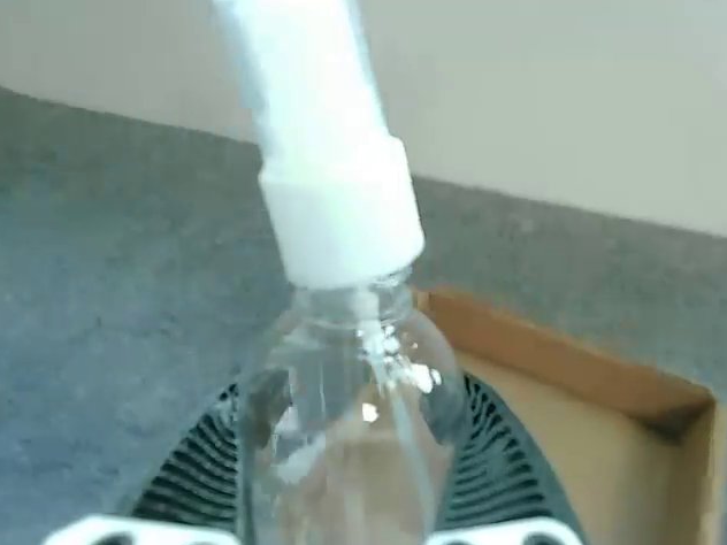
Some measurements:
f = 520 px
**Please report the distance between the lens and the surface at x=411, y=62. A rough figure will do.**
In camera coordinates, the surface at x=411, y=62 has a depth of 36 centimetres.

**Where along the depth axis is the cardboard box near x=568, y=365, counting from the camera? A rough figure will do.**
The z-distance from the camera to the cardboard box near x=568, y=365 is 27 centimetres.

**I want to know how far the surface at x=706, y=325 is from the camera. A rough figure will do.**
The surface at x=706, y=325 is at a depth of 30 centimetres.

